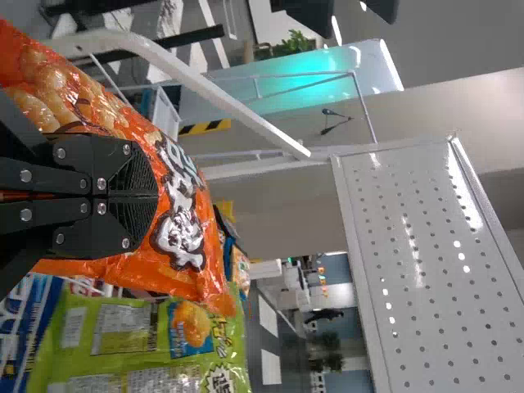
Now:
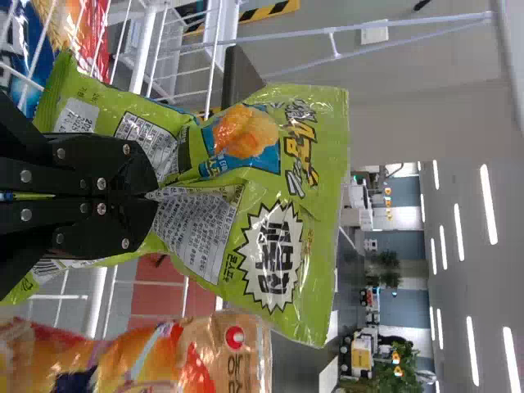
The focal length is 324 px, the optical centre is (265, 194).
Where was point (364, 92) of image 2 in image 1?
[288, 198]
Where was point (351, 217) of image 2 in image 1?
[289, 299]
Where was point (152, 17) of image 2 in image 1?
hidden
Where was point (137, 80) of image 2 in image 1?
hidden
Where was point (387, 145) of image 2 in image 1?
[312, 239]
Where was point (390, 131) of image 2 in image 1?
[313, 228]
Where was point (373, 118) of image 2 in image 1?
[298, 218]
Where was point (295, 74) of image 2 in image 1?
[229, 181]
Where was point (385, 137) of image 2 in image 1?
[309, 233]
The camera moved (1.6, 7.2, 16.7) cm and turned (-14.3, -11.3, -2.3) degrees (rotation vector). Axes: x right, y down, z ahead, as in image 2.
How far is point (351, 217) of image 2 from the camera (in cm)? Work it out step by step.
Match in image 1: (289, 299)
Lens distortion: small
Corrected for the turn = (289, 299) rotated by (14.3, 11.3, 2.3) degrees = (350, 219)
Disparity in y = 219 - 217 = 2 px, too small to triangulate
Estimated depth ~ 699.8 cm
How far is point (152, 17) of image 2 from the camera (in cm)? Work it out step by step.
Match in image 1: hidden, so can't triangulate
Estimated depth ~ 38.5 cm
